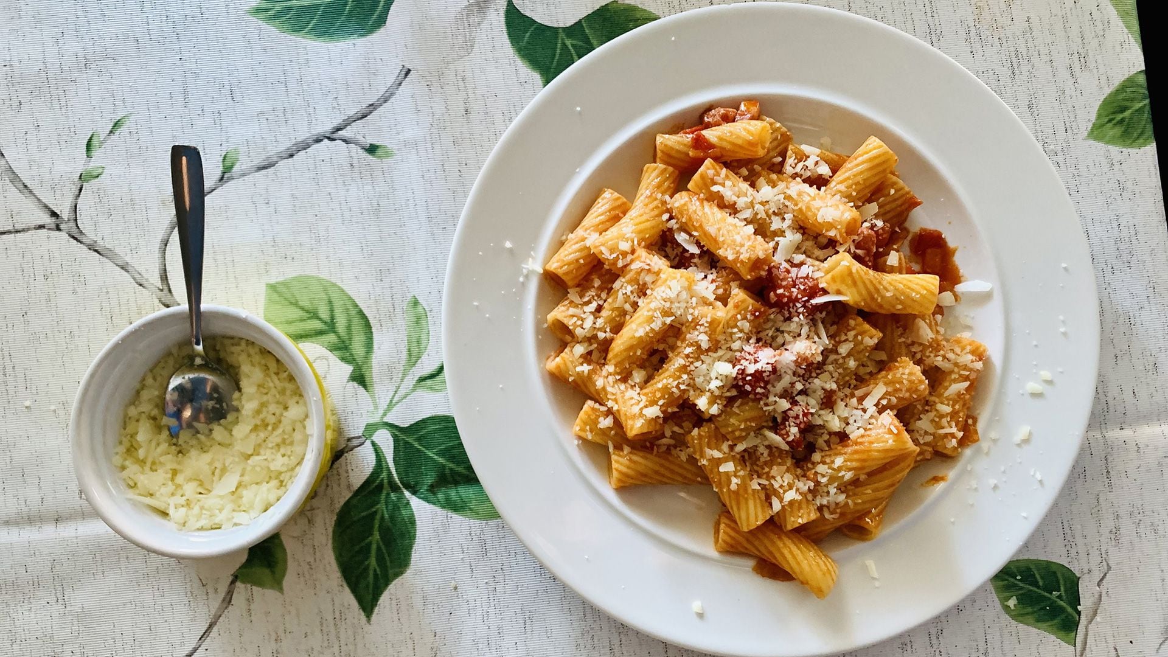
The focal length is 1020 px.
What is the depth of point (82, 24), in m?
0.44
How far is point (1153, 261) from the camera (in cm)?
42.7
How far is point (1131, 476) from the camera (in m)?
0.42
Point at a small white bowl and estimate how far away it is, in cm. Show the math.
Location: (109, 418)
Opposite edges: (73, 448), (328, 406)
Apparent size = √((328 − 73)² + (448 − 406)²) = 258 px
Real size ≈ 9.9 cm
Depth = focal length × real size ÷ apparent size = 1020 × 9.9 ÷ 258 = 39.1 cm
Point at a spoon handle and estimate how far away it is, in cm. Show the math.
Location: (190, 229)
Opposite edges: (185, 148), (199, 353)
Apparent size = √((199 − 185)² + (353 − 148)²) = 205 px
Real size ≈ 8.1 cm
Depth = focal length × real size ÷ apparent size = 1020 × 8.1 ÷ 205 = 40.3 cm
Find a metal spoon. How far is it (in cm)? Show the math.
Location: (200, 373)
Opposite edges: (186, 146), (200, 432)
Apparent size = √((200 − 186)² + (432 − 146)²) = 286 px
Real size ≈ 11.2 cm
Depth = focal length × real size ÷ apparent size = 1020 × 11.2 ÷ 286 = 39.9 cm
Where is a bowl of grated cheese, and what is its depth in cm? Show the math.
Location: (213, 462)
Opposite edges: (75, 462), (334, 413)
Apparent size = √((334 − 75)² + (462 − 413)²) = 264 px
Real size ≈ 10.3 cm
Depth = focal length × real size ÷ apparent size = 1020 × 10.3 ÷ 264 = 39.8 cm
